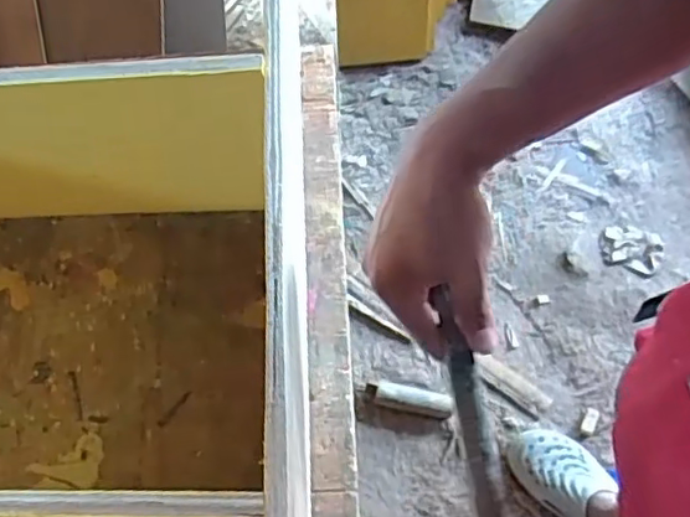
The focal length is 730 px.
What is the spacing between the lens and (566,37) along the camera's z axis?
0.466 meters

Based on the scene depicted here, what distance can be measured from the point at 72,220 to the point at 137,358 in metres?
0.158

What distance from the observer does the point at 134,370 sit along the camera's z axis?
24.31 inches

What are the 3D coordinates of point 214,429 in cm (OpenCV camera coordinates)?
(-11.0, 14.4, 60.0)

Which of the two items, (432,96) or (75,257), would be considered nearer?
(75,257)

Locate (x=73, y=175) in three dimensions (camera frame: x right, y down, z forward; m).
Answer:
(-0.237, -0.073, 0.610)

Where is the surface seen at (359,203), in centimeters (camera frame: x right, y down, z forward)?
(2.6, -11.9, 160.8)

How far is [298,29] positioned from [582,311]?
92.1 centimetres

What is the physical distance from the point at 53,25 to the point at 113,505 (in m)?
1.423

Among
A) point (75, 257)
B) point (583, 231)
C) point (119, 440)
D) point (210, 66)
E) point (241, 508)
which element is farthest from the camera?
point (583, 231)

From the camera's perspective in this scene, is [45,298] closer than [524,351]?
Yes

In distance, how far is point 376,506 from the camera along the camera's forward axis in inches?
54.97

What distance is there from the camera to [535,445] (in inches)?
55.77

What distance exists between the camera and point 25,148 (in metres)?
0.567

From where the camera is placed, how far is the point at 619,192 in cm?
168.4

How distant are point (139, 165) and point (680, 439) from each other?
431 mm

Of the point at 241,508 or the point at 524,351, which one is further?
the point at 524,351

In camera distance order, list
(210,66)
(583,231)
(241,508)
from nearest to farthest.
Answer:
1. (241,508)
2. (210,66)
3. (583,231)

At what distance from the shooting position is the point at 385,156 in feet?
5.485

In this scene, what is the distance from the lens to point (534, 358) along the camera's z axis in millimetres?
1525

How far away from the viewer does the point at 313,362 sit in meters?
0.622

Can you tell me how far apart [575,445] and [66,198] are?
3.596ft

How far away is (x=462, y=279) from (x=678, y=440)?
0.155 metres
